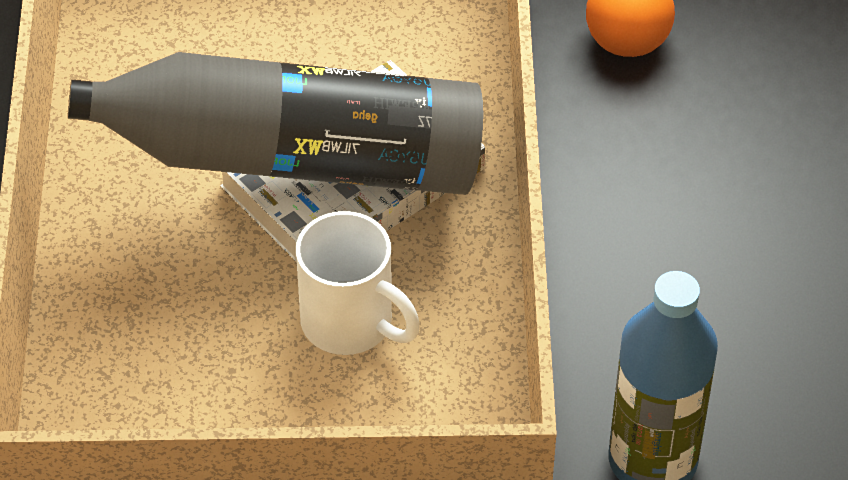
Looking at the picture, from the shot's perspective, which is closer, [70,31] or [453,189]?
[453,189]

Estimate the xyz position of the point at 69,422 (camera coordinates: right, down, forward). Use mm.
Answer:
(-264, 136, 1794)

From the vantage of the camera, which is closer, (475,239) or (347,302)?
(347,302)

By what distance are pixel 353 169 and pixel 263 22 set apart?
266mm

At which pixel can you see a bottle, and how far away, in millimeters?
(663, 385), 1650 millimeters

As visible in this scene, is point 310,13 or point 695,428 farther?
point 310,13

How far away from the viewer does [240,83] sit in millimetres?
1805

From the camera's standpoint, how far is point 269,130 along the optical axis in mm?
1804

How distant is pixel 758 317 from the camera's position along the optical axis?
185.9cm

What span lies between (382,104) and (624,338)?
288 mm

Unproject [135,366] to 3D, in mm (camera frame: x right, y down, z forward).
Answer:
(-219, 96, 1825)

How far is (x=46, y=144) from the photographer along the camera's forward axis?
1.959 metres

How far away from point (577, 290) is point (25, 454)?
0.464 metres

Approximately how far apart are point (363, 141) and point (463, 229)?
5.36 inches

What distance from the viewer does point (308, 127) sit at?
1809mm

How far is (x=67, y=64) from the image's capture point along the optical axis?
2016 mm

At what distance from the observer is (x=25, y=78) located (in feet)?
6.069

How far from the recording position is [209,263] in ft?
6.189
